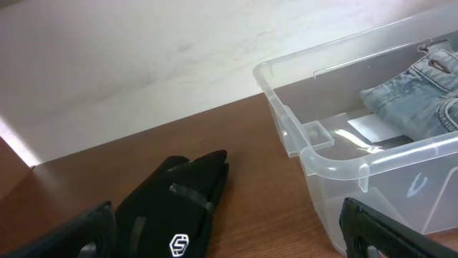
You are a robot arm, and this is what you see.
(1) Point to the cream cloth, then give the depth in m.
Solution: not in view
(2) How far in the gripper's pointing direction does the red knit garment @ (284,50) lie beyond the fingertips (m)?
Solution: not in frame
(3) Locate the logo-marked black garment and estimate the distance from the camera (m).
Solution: (172,208), 0.275m
